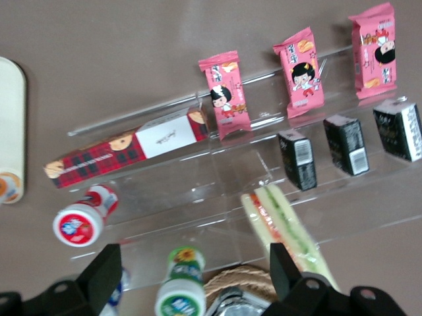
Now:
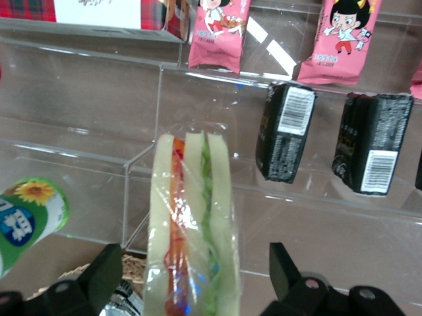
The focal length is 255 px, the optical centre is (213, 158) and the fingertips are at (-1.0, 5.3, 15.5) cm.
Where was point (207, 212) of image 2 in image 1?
[287, 225]
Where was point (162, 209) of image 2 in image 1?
[265, 232]
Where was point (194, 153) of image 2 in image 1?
[264, 199]
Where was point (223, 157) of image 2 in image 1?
[279, 193]
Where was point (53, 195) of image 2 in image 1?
[194, 252]
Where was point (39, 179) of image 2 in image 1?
[181, 247]
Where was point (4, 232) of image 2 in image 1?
[195, 279]
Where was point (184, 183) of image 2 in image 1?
[268, 215]
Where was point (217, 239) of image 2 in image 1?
[298, 235]
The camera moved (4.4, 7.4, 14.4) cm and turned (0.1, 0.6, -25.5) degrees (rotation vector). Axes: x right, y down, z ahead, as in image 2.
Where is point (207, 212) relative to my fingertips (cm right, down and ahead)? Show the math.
Same point in image 1: (287, 225)
Lens distortion: small
Corrected for the turn = (287, 225) rotated by (-0.1, -0.6, 25.5) degrees = (248, 250)
Shift in x = 248 − 207 = 41 px
Pixels from centre = 248 − 213 = 35 px
Depth = (focal length × move right − pixels from centre × move ahead) ÷ shift = (255 × 4.4 − 35 × 14.4) ÷ 41 = (1122 − 504) ÷ 41 = 618 ÷ 41 = 15.1 cm
Right of the camera = (x − centre x) × depth ÷ focal length = (207 − 213) × 15.1 ÷ 255 = -0.4 cm
Down from the camera = (y − centre y) × depth ÷ focal length = (212 − 158) × 15.1 ÷ 255 = 3.2 cm
Offset = (right, down, depth) − fingertips = (-0.4, 3.2, 15.1) − (-1.0, 5.3, 15.5) = (0.6, -2.1, -0.4) cm
Between the fingers? no
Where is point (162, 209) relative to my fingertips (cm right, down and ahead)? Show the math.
Same point in image 1: (265, 232)
Lens distortion: small
Corrected for the turn = (265, 232) rotated by (-0.1, -0.6, 25.5) degrees = (225, 247)
Shift in x = 225 − 162 = 63 px
Pixels from centre = 225 − 213 = 12 px
Depth = (focal length × move right − pixels from centre × move ahead) ÷ shift = (255 × 4.4 − 12 × 14.4) ÷ 63 = (1122 − 172.8) ÷ 63 = 949.2 ÷ 63 = 15.1 cm
Right of the camera = (x − centre x) × depth ÷ focal length = (162 − 213) × 15.1 ÷ 255 = -3.0 cm
Down from the camera = (y − centre y) × depth ÷ focal length = (209 − 158) × 15.1 ÷ 255 = 3.0 cm
Offset = (right, down, depth) − fingertips = (-3.0, 3.0, 15.1) − (-1.0, 5.3, 15.5) = (-2.0, -2.3, -0.4) cm
Between the fingers? no
